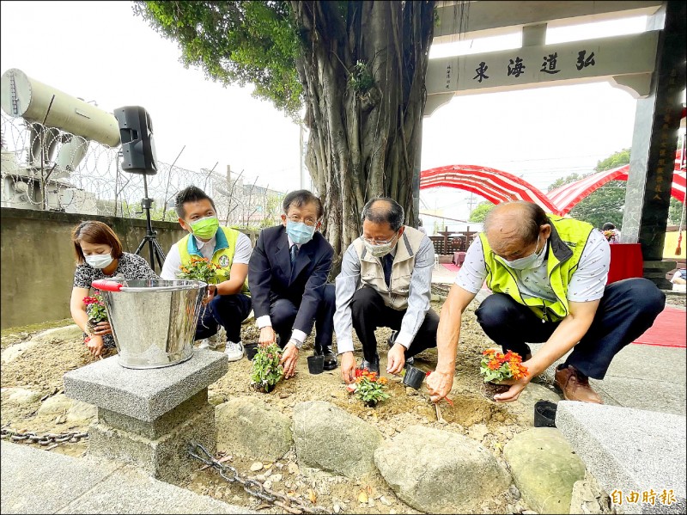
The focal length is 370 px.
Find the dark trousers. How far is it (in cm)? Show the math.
Position in the image: (601, 334)
Edges: (484, 331), (661, 310)
Apparent span = √((661 − 484)² + (331 − 310)²) = 178 px
True span ≈ 67.2 cm
Distance = focal length × true span / apparent span = 370 × 67.2 / 178 = 139.7 cm
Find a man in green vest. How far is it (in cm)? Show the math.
Position in the image: (545, 300)
Edges: (451, 290), (657, 314)
Apparent span = √((657 − 451)² + (314 − 290)²) = 207 px
True span ≈ 75.6 cm
Distance = focal length × true span / apparent span = 370 × 75.6 / 207 = 135.1 cm
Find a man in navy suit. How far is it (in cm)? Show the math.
Position in the image: (294, 282)
Edges: (293, 193), (294, 371)
Apparent span = √((294 − 293)² + (371 − 193)²) = 178 px
True span ≈ 94.3 cm
Distance = focal length × true span / apparent span = 370 × 94.3 / 178 = 196.0 cm
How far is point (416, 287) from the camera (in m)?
1.72
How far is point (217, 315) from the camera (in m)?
1.99
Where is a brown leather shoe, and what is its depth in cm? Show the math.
Position in the image: (575, 386)
Edges: (556, 370), (602, 403)
Apparent span = √((602 − 556)² + (403 − 370)²) = 57 px
True span ≈ 22.0 cm
Distance = focal length × true span / apparent span = 370 × 22.0 / 57 = 142.8 cm
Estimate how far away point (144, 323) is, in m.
1.00
